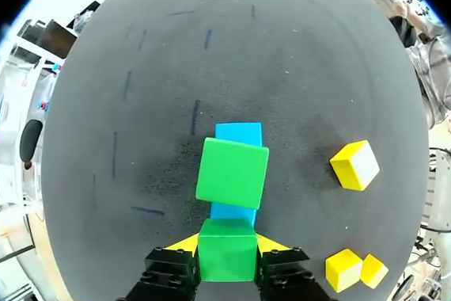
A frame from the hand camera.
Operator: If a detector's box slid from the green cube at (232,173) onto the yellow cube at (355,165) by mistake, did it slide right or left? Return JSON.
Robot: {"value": "right"}
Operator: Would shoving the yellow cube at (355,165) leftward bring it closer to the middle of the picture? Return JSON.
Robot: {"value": "yes"}
